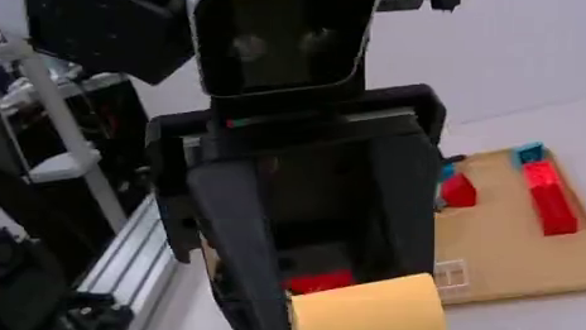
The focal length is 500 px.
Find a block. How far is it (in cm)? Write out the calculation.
Pixel: (459, 191)
Opposite edges: (459, 173), (459, 206)
Span in the image = 206 − 173 = 33 px
True span ≈ 4.0 cm
Distance from the camera = focal length × true span ÷ span in the image = 500 × 4.0 ÷ 33 = 60.6 cm
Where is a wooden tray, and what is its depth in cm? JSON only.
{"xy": [495, 254], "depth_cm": 51.4}
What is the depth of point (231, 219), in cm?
13.5
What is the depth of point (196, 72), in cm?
81.2
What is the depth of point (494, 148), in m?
0.698
